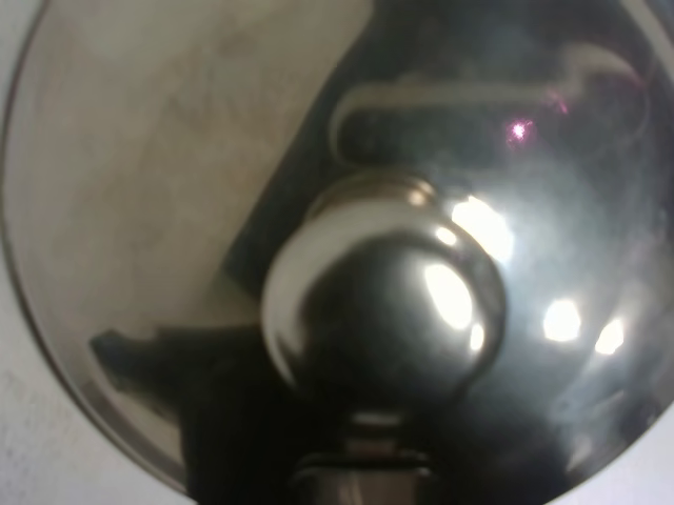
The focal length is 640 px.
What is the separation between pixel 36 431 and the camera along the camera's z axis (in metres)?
0.186

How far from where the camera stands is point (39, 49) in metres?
0.165

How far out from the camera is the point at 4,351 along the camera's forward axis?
180 mm

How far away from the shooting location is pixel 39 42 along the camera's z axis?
16.4cm

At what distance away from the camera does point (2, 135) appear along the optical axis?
0.551 feet

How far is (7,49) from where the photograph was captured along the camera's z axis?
166 mm

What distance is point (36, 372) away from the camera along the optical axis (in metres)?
0.181

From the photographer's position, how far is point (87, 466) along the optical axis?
18.8 centimetres

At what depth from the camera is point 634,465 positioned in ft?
0.616
